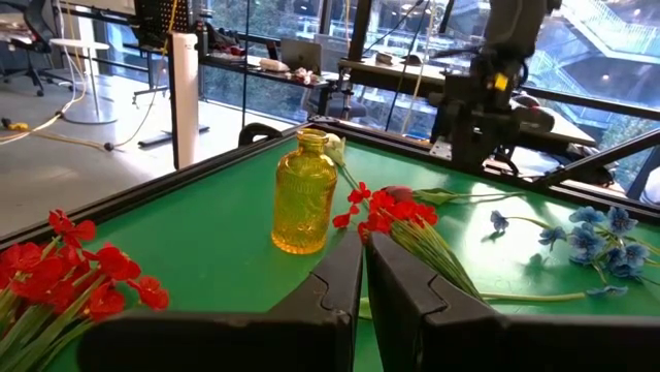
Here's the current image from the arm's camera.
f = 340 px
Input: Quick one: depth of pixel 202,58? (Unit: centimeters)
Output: 226 centimeters
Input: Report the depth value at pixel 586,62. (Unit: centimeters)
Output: 276 centimeters
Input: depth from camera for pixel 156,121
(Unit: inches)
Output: 137 inches
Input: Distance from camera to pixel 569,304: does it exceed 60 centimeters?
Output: no
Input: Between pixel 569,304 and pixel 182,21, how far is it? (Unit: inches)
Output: 100 inches
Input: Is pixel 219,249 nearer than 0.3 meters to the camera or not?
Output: no
